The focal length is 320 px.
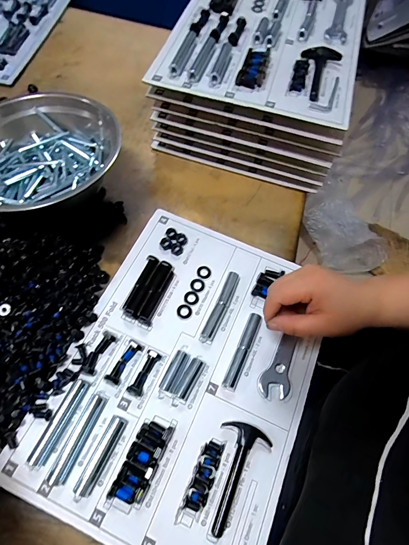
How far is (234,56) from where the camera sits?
1.524 ft

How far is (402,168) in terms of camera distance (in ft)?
5.156

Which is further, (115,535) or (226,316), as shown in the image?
(226,316)

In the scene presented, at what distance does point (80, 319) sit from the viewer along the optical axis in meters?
0.381

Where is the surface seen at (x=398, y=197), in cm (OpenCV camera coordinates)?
(92.4, -35.9, 150.4)

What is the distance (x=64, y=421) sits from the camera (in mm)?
345

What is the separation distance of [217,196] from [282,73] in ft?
0.635

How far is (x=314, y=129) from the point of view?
16.50 inches

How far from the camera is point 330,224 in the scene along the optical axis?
1.277 metres

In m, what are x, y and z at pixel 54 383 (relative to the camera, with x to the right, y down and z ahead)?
(-0.169, 0.125, 0.356)

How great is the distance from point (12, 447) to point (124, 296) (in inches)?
7.75

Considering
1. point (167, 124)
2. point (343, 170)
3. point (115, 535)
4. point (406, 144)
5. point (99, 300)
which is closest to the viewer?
point (115, 535)

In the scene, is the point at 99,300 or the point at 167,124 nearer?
the point at 99,300

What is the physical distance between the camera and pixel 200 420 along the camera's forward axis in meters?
0.355

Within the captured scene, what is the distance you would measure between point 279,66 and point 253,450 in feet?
1.671

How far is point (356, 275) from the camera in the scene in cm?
126.8

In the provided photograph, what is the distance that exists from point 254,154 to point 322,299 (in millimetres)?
275

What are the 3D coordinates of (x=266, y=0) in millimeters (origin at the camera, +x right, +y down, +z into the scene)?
(106, -464, 539)

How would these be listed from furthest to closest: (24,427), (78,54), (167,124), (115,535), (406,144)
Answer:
(406,144), (78,54), (167,124), (24,427), (115,535)

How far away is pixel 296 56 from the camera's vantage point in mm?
467

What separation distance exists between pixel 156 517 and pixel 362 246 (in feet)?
3.967

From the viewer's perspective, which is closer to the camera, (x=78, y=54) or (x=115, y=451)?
(x=115, y=451)

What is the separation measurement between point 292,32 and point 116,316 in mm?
506
